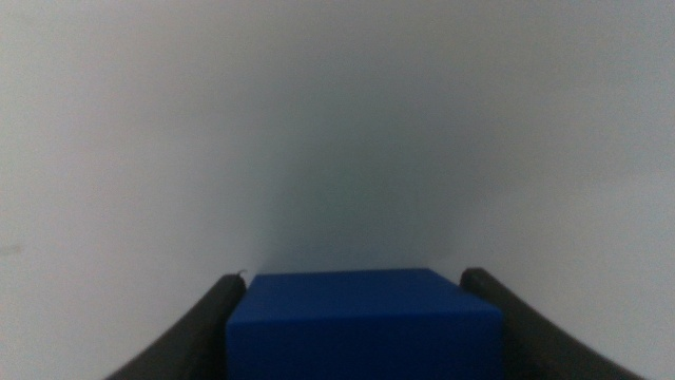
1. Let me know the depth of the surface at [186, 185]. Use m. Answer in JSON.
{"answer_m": 0.136}
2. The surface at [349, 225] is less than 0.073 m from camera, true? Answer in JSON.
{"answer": false}
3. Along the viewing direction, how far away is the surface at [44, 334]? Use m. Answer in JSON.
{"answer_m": 0.131}
